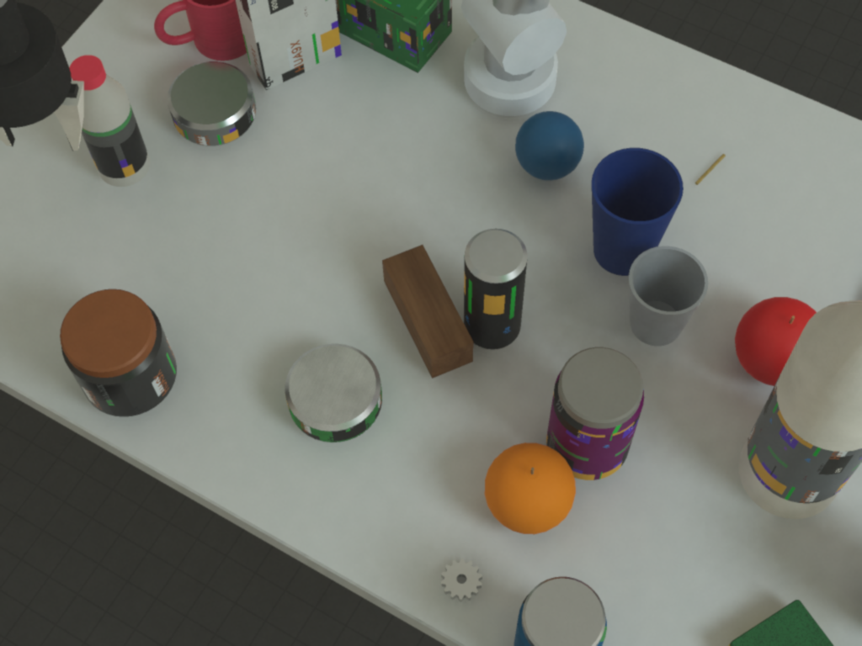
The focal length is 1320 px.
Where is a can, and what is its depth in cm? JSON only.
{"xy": [211, 103], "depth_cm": 130.7}
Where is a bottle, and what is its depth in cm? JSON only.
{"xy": [109, 125], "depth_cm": 121.9}
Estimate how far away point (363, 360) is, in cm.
117.4
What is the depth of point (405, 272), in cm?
120.8
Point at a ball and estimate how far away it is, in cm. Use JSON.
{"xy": [549, 145], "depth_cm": 124.6}
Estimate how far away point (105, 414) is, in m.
1.192
